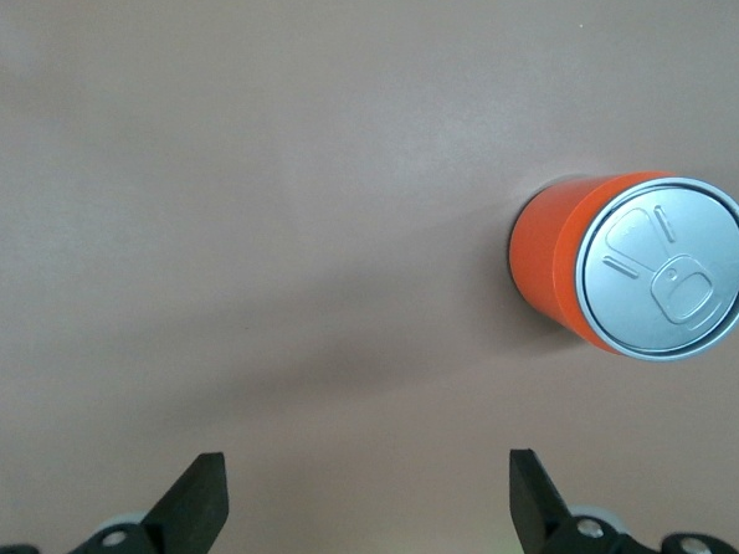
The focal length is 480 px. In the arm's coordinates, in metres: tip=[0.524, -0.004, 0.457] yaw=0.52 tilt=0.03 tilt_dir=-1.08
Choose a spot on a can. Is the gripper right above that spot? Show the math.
Can: at (641, 261)
Where the gripper would land: (388, 275)
Error right in the picture ≈ 0.228 m
Error up in the picture ≈ 0.036 m
Picture right, in the arm's axes = (cos(yaw), sin(yaw)) = (cos(0.52), sin(0.52)) = (0.868, 0.497)
Picture up, in the arm's axes = (-sin(yaw), cos(yaw)) = (-0.497, 0.868)
Move = error right × picture right + error up × picture up = 0.228 × (0.868, 0.497) + 0.036 × (-0.497, 0.868) = (0.180, 0.145) m
Goal = tip + move = (0.524, -0.004) + (0.180, 0.145) = (0.704, 0.141) m
Length of the move = √(0.180² + 0.145²) = 0.231 m
Lined up (within 0.02 m)? 0.231 ≥ 0.02, so no
